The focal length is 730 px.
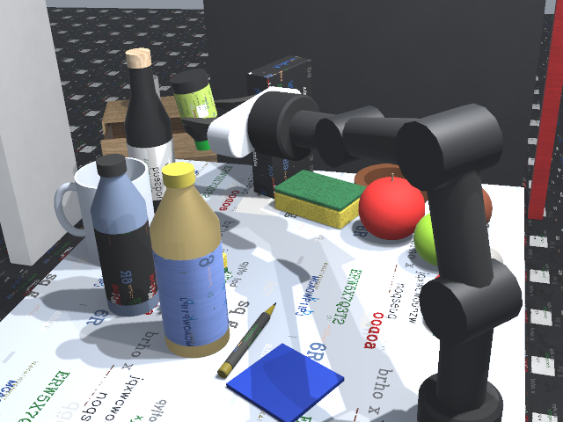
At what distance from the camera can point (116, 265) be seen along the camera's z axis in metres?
0.768

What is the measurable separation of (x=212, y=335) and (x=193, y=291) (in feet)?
0.194

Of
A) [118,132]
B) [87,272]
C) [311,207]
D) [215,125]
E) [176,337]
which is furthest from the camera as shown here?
[118,132]

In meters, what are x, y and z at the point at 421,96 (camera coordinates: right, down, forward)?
(0.242, -0.198, 1.274)

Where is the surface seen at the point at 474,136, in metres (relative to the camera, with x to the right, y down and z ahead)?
(0.138, -0.053, 0.529)

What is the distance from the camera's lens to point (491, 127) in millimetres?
538

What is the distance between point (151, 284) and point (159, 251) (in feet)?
0.412

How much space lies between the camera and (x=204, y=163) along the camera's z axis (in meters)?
1.152

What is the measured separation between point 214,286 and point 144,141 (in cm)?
28.6

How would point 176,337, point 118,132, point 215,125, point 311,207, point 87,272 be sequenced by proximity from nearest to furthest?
point 176,337 → point 215,125 → point 87,272 → point 311,207 → point 118,132

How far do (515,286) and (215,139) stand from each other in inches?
15.23

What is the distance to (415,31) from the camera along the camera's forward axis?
122.4 centimetres

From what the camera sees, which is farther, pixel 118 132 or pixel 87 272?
pixel 118 132

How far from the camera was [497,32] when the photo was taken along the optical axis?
1.191 meters

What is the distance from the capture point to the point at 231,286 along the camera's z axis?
84.5 centimetres

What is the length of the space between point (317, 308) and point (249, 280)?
97mm

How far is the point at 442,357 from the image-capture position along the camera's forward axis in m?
0.598

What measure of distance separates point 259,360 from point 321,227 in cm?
27.9

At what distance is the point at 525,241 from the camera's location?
2.400 m

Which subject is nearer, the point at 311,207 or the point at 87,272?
the point at 87,272

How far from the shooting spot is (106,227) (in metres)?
0.747

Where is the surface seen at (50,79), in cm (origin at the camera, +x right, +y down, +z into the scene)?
(-76.0, -43.3, 237.9)

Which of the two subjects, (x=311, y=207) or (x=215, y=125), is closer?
(x=215, y=125)
